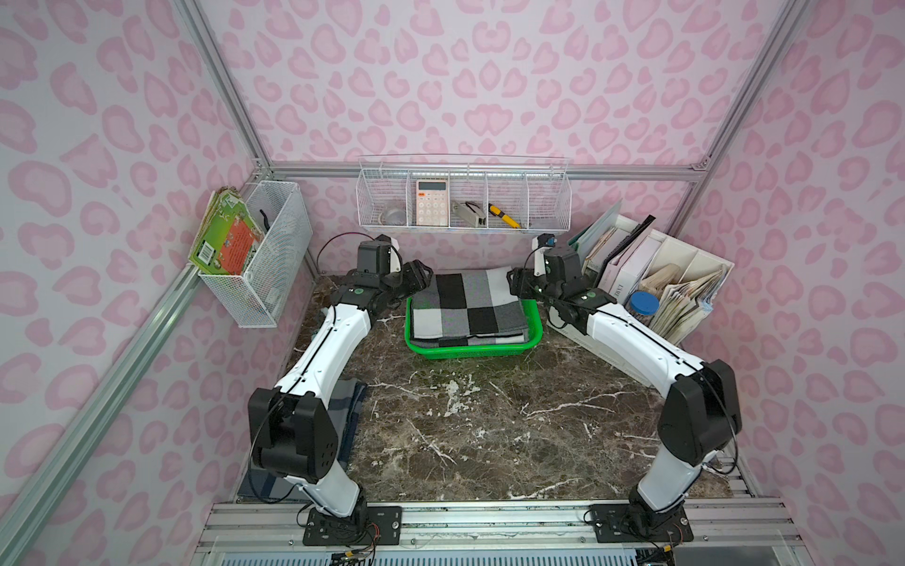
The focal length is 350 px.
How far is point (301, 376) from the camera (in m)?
0.479
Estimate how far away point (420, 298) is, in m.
0.988
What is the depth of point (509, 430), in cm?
88.3
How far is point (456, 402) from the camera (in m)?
0.933
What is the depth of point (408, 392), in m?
0.951
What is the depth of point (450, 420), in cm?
89.9
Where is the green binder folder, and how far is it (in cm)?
(583, 242), 86.0 cm
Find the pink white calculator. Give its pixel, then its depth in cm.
(428, 212), 97.0 cm
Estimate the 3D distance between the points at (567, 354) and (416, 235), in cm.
60.8
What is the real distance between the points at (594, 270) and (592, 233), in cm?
9.8
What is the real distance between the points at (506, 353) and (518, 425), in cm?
19.7
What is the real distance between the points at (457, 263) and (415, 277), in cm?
51.7
